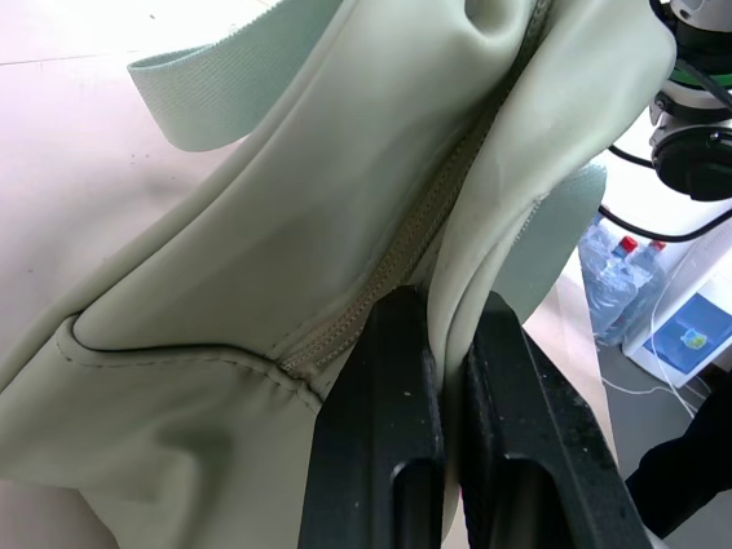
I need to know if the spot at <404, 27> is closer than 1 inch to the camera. no
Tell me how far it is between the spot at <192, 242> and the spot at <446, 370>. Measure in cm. roughly 4.2 centimeters
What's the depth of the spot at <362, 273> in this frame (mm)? roughly 92 millimeters
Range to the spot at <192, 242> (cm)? roughly 7.8 centimeters
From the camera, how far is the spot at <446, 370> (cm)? roughly 6.9 centimeters
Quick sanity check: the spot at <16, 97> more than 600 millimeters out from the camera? no
